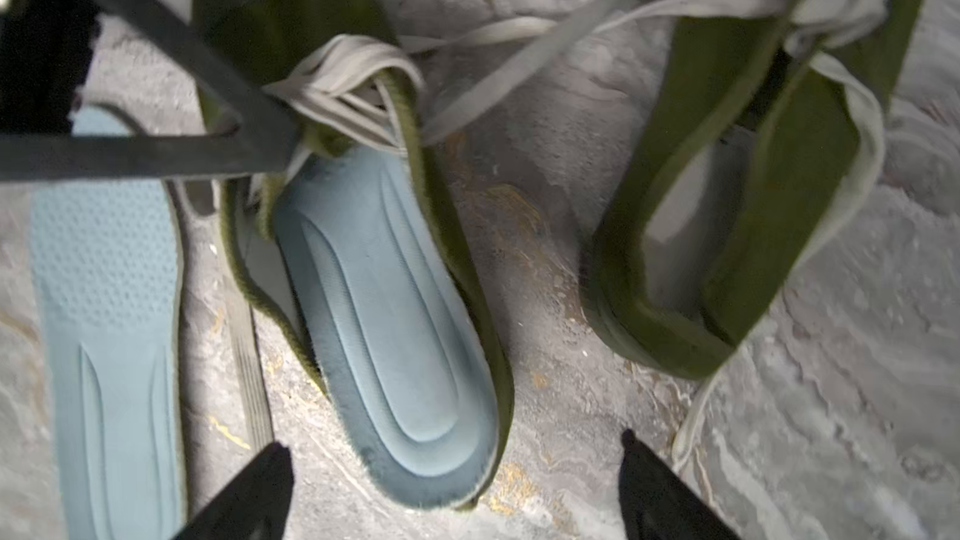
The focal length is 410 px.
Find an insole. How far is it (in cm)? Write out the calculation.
Pixel: (106, 242)
Endpoints: (51, 389), (176, 385)
Size in the image = √((176 - 51)² + (389 - 385)²) = 125 px
True size ≈ 6.9 cm
Depth = focal length × true size / size in the image = 410 × 6.9 / 125 = 22.6 cm
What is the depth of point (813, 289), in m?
0.215
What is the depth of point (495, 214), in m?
0.218
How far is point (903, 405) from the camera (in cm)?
21.3
